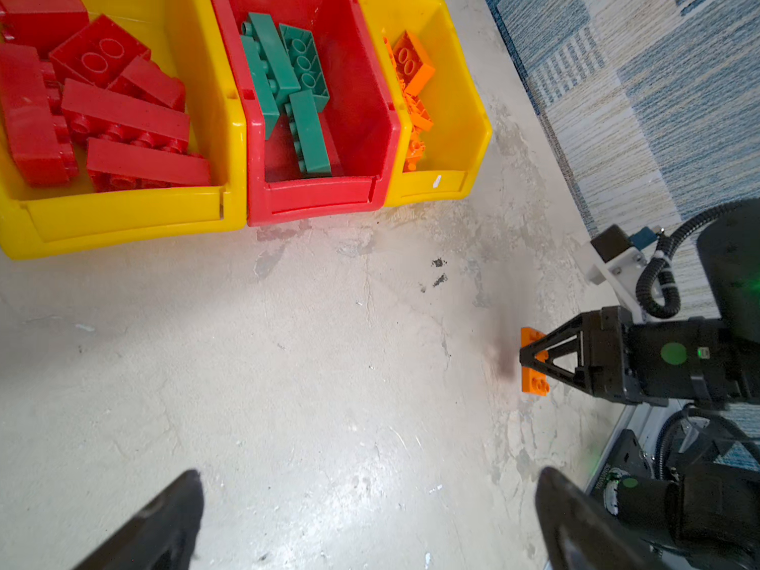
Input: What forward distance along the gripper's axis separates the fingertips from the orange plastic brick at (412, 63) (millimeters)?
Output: 352 mm.
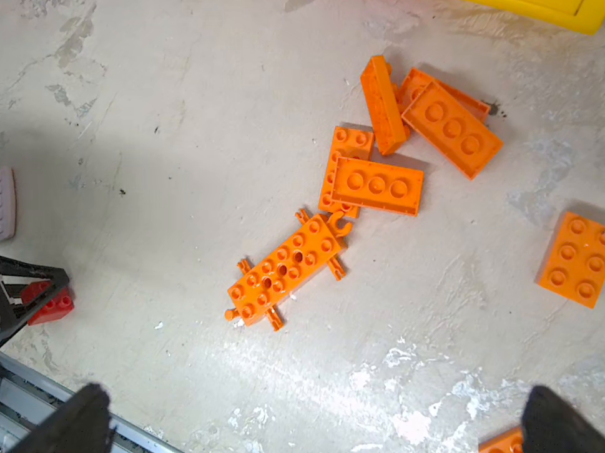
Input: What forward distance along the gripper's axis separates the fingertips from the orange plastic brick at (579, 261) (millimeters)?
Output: 148 mm.
